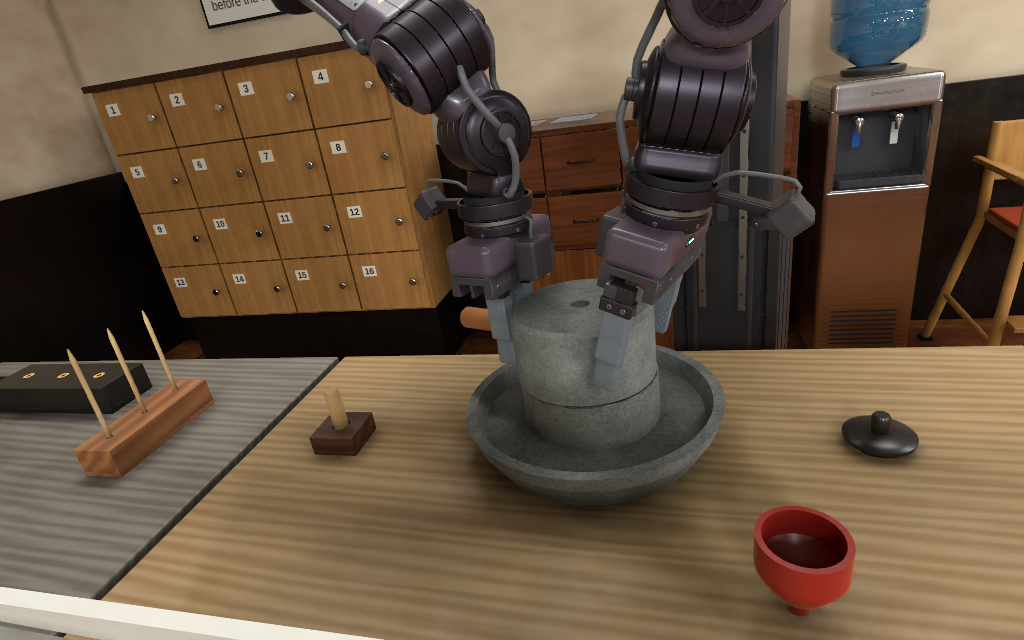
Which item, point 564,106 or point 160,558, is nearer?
point 160,558

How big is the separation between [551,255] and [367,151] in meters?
1.84

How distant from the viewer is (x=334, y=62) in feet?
6.81

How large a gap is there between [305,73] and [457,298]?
1.11 m

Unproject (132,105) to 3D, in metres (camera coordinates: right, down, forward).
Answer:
(-1.521, -0.860, 2.333)

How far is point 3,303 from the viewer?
7.917 feet

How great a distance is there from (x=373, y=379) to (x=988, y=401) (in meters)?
0.67

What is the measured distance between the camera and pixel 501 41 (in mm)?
2290

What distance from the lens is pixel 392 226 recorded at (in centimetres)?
229.7

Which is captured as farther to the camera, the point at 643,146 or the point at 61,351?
the point at 61,351

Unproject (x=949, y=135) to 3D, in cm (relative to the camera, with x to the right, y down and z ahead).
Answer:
(155.4, -65.5, 206.7)

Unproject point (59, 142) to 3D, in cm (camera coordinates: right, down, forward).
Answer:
(-208.9, -81.9, 268.7)

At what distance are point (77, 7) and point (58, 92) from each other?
1.278 feet

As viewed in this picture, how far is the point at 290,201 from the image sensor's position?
2354 mm

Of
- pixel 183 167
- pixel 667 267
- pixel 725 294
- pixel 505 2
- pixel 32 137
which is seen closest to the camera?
pixel 667 267

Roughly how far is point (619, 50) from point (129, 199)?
2534 mm

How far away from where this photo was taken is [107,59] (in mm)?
2710

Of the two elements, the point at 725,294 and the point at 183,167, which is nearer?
the point at 725,294

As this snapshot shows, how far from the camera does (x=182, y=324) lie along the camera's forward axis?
327.3 cm

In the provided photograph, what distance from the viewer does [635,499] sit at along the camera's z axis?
0.49 metres

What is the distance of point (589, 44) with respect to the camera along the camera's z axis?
2.22 m

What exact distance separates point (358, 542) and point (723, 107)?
436mm

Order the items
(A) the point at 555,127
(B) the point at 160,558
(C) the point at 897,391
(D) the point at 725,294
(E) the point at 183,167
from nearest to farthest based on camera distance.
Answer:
(B) the point at 160,558 → (C) the point at 897,391 → (D) the point at 725,294 → (A) the point at 555,127 → (E) the point at 183,167
